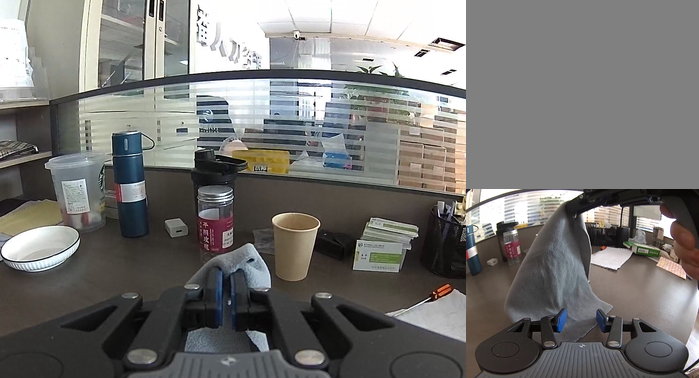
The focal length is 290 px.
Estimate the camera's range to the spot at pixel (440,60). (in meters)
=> approximately 3.802 metres
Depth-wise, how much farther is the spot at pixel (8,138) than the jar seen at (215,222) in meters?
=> approximately 0.399 metres
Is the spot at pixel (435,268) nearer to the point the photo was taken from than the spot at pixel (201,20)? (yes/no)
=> yes
